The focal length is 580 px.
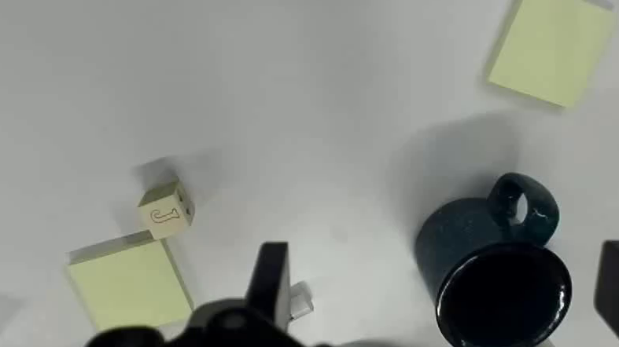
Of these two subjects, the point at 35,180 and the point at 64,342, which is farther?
the point at 64,342

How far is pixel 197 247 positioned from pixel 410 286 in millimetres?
189

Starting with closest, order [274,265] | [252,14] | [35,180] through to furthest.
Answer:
[274,265] → [252,14] → [35,180]

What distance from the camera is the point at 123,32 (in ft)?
1.357

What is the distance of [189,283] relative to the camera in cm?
49.4

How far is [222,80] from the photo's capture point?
43.1cm

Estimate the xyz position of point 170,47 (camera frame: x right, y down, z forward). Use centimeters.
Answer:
(-9.9, -9.0, 41.9)

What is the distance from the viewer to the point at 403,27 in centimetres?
42.4

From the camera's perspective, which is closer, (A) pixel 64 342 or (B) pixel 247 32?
(B) pixel 247 32

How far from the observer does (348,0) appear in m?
0.414

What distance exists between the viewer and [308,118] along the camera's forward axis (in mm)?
446

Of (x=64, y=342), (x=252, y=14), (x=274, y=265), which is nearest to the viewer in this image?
(x=274, y=265)

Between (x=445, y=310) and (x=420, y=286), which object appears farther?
(x=420, y=286)

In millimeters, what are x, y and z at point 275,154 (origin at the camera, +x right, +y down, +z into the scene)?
(-26, -15, 455)

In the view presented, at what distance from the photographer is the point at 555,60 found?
0.434m

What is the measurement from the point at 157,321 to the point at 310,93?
235 millimetres

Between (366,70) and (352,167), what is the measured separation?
0.260ft

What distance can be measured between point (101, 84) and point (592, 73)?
0.374m

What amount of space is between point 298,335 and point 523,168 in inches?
9.75

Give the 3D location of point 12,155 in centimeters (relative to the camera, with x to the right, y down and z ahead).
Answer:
(-22.1, -1.3, 44.3)

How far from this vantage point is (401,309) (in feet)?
1.704

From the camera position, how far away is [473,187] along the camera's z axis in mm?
478

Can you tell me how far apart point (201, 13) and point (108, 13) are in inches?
2.49
